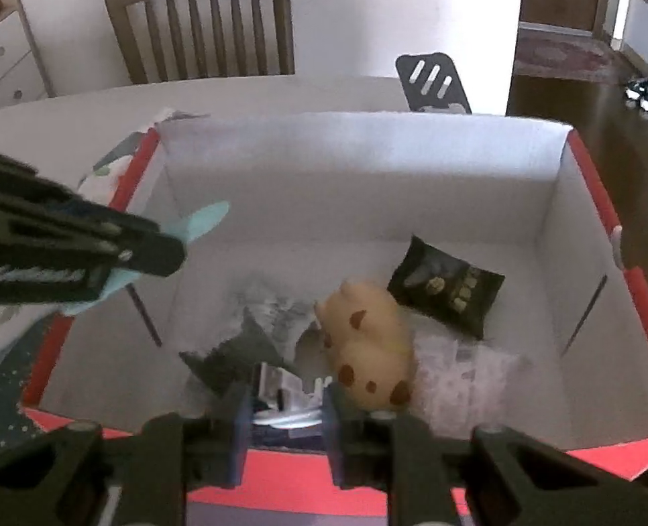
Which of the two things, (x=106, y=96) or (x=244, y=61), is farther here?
(x=244, y=61)

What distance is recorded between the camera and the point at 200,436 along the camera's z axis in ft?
0.311

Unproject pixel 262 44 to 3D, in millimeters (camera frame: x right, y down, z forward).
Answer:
(-142, -533, 1131)

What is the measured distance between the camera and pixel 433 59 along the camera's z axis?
1.392ft

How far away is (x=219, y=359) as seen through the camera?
0.267 m

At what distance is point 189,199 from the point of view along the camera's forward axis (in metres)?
0.353

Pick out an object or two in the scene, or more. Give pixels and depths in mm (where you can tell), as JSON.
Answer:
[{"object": "black snack bag", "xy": [445, 285], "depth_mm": 309}, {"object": "small dark-and-white packet", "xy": [281, 402]}, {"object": "white cardboard box", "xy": [556, 221], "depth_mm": 320}, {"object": "tan spotted plush toy", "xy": [368, 342], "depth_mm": 266}]

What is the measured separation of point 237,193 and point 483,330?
0.627ft

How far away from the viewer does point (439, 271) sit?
313mm

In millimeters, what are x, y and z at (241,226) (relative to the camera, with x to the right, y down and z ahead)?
(-61, -27, 372)

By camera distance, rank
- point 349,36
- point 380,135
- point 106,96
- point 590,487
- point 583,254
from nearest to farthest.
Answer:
point 590,487, point 583,254, point 380,135, point 106,96, point 349,36

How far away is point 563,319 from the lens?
0.302 meters

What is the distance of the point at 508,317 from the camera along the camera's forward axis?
1.063 ft

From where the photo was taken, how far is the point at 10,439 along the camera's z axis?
0.273m

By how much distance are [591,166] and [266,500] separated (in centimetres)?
25.9

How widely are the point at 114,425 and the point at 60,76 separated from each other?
1.330 m

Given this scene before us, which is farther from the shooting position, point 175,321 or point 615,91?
point 615,91

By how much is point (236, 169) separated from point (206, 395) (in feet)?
0.500
